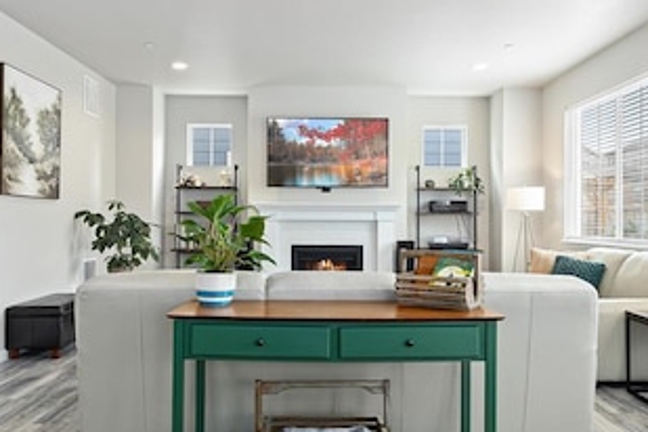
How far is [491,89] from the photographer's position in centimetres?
717

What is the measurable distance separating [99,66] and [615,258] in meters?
5.31

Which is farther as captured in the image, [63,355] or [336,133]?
[336,133]

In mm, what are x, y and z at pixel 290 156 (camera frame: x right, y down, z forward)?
(-397, -708, 6997)

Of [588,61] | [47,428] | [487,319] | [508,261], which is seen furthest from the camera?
[508,261]

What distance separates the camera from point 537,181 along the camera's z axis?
706 cm

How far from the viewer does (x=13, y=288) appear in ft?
15.7

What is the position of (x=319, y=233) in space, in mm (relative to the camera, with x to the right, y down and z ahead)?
(-49, 219, 7166)

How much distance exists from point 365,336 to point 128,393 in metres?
1.19

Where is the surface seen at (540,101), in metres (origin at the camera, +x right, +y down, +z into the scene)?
(2.60, -1.37, 7.10)

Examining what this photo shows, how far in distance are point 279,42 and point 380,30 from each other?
3.14ft

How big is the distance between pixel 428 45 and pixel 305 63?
1330 millimetres

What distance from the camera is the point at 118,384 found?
259 cm

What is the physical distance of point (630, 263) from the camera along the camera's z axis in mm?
4495

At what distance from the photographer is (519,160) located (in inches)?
278

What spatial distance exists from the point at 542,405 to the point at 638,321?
1564 millimetres

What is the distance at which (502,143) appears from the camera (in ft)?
23.3

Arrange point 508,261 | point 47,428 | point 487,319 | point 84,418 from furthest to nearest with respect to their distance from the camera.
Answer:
point 508,261
point 47,428
point 84,418
point 487,319

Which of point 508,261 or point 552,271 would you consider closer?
point 552,271

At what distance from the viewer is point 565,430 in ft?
8.62

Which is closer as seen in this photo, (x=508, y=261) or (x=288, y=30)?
(x=288, y=30)

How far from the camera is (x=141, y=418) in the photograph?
2605mm

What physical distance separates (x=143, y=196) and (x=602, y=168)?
5100mm
